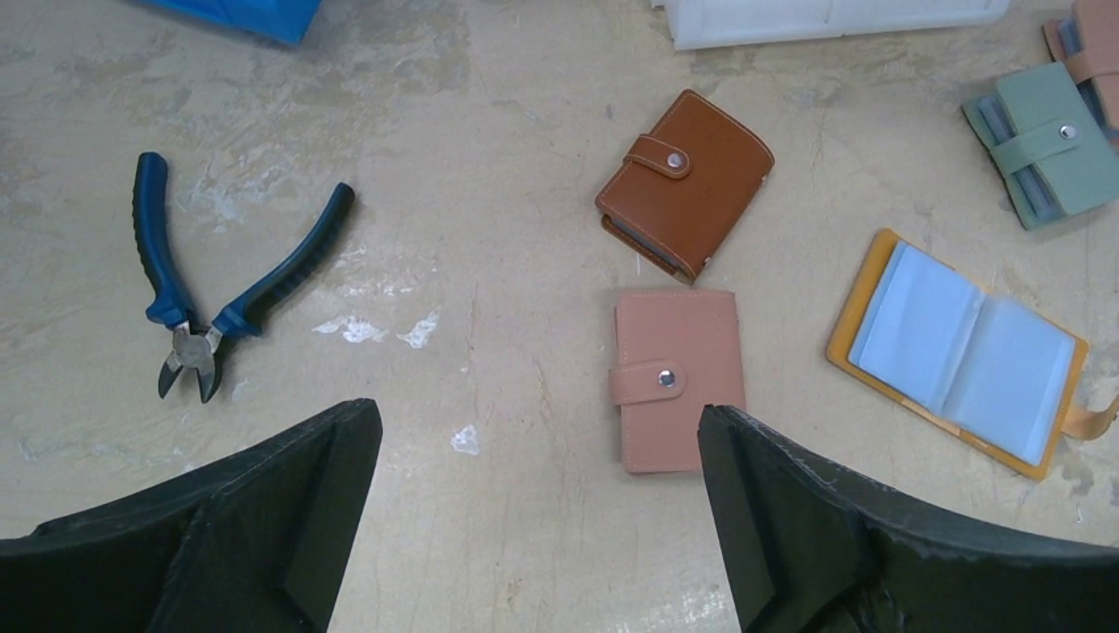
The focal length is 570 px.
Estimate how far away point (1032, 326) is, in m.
0.37
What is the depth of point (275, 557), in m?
0.10
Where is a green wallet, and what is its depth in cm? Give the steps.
Pixel: (1031, 121)
Opposite edges: (1010, 76), (1081, 211)
Span in pixels = sqrt((1081 - 1010)^2 + (211 - 76)^2) = 153 px
Actual span: about 10.4 cm
Distance = focal length * actual span / span in pixels = 570 * 10.4 / 153 = 38.7 cm
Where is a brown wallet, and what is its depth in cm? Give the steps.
Pixel: (673, 198)
Opposite edges: (637, 251), (730, 117)
Span in pixels = sqrt((730 - 637)^2 + (251 - 117)^2) = 163 px
Actual span: about 10.9 cm
Distance = focal length * actual span / span in pixels = 570 * 10.9 / 163 = 38.1 cm
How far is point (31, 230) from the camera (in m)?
0.33
